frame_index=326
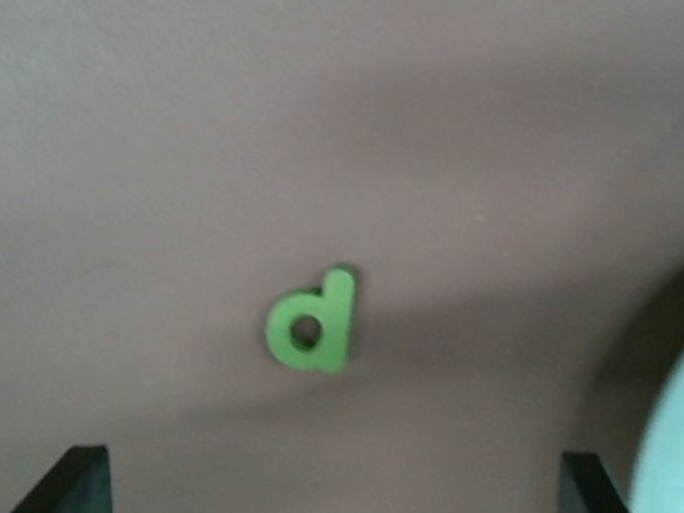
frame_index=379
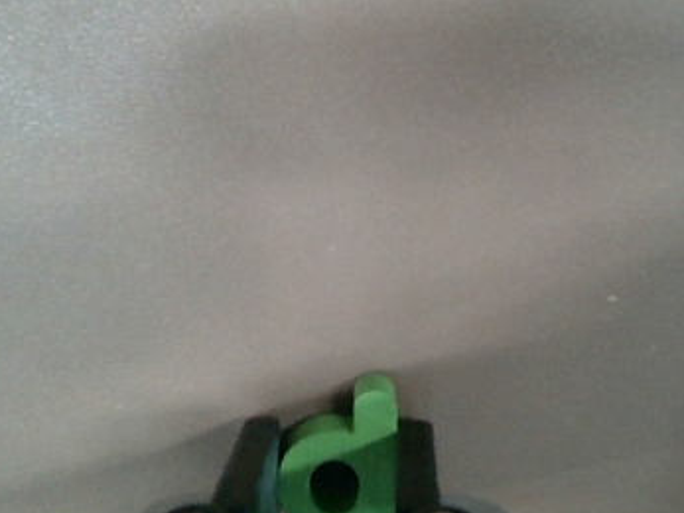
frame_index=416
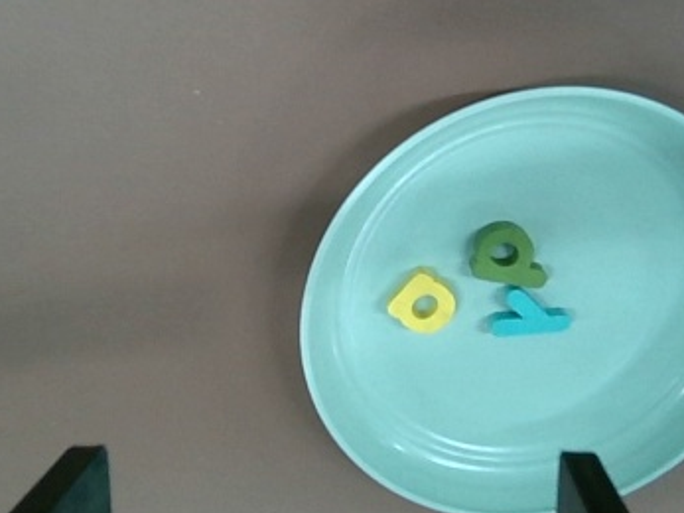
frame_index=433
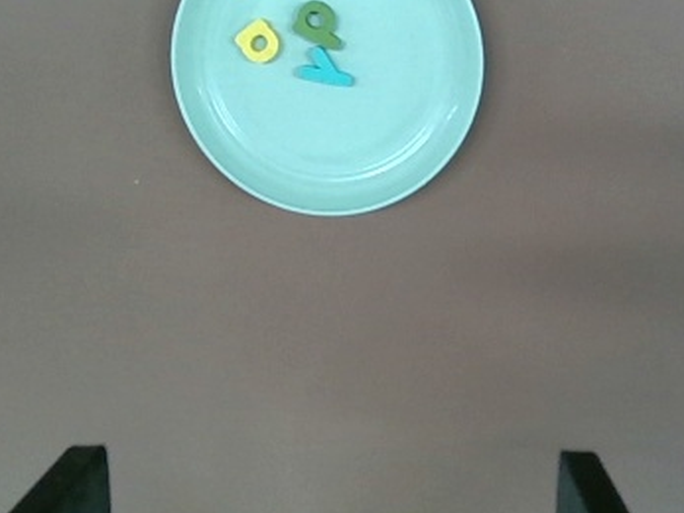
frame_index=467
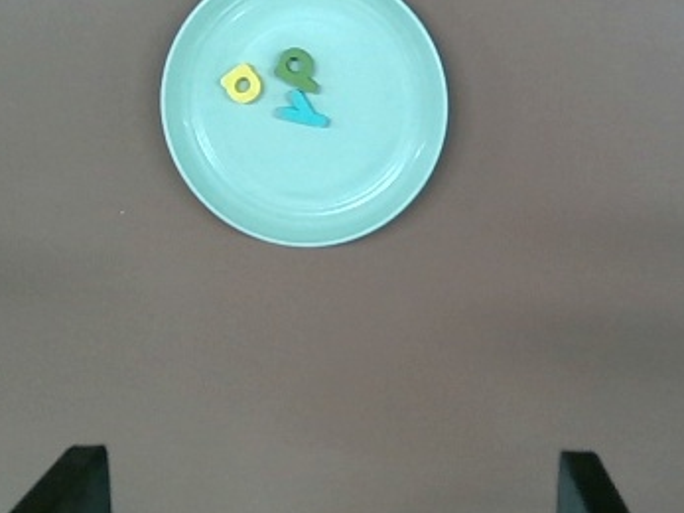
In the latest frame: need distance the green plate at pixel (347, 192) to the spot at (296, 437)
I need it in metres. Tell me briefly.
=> ~0.210 metres
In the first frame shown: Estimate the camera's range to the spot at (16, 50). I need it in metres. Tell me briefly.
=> Roughly 0.222 metres from the viewpoint.
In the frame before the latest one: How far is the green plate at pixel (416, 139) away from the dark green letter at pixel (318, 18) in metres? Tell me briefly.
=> About 0.102 metres, straight-line.
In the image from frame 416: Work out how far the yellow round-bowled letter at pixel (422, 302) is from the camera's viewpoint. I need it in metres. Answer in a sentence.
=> I'd estimate 0.323 metres.
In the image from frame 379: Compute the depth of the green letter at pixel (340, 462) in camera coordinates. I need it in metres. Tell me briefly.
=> Estimated at 0.159 metres.
